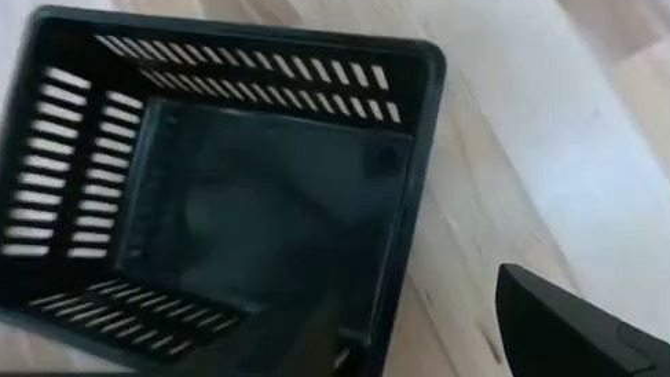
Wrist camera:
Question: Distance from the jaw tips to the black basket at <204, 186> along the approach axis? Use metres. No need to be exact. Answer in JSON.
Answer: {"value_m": 0.10}

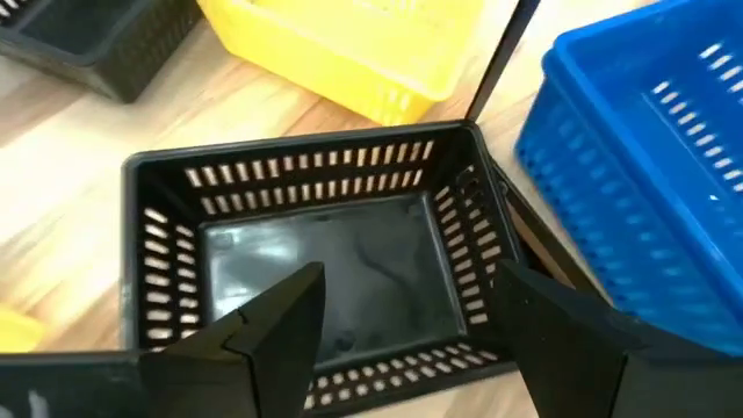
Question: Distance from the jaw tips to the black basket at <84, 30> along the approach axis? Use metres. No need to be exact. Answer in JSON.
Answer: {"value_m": 0.15}

